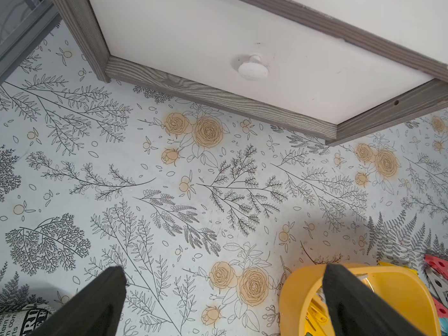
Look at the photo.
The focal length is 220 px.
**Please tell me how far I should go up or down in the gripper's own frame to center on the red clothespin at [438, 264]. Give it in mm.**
183 mm down.

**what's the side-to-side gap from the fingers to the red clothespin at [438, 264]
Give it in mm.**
306 mm right.

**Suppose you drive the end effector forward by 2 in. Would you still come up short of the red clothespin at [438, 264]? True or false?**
True.

